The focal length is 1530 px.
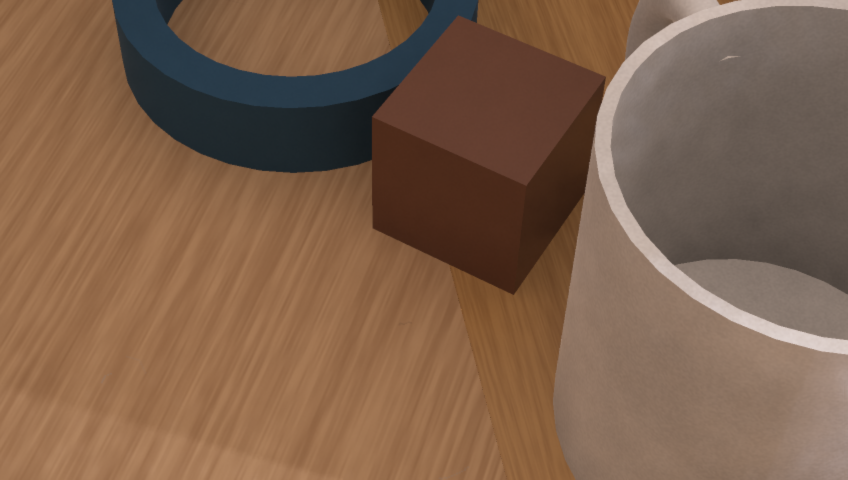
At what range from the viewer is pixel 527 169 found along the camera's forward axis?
344mm

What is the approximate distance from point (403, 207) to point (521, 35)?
0.274ft

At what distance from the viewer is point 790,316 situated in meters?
0.365

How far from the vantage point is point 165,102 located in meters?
0.393

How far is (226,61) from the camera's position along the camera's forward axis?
16.58 inches

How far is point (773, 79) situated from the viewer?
328 millimetres

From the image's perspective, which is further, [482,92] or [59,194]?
[59,194]

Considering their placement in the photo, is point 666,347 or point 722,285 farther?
point 722,285

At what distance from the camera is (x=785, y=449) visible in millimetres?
281

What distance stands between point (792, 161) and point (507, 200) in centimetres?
6.5

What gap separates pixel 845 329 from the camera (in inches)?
14.29

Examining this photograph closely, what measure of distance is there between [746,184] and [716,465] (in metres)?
0.085

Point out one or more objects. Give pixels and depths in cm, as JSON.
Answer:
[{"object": "mug", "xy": [734, 222], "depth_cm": 36.5}]

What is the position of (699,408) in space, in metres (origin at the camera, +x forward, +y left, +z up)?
(0.283, -0.051, -0.031)

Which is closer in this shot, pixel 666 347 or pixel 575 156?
pixel 666 347

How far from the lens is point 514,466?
0.342m

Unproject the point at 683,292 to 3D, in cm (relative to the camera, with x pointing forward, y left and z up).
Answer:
(26.5, -4.5, -0.9)

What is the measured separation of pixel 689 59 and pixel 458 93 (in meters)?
0.064
